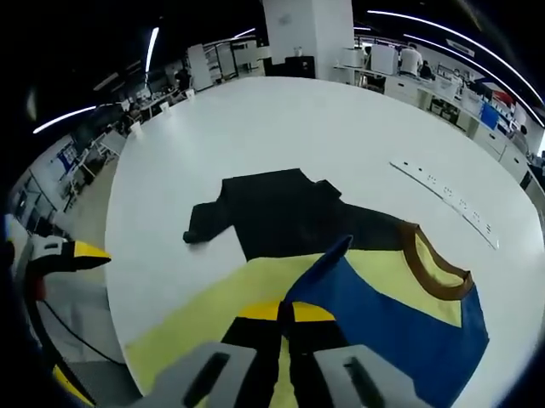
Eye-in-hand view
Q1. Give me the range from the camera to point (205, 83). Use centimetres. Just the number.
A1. 456.1

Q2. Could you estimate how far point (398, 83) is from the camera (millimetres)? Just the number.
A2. 1236

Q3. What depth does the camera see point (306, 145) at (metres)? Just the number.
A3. 0.342

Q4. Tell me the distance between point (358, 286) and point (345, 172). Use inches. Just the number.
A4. 7.4

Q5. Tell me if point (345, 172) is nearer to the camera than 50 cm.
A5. Yes

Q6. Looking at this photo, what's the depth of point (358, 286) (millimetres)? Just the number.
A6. 164

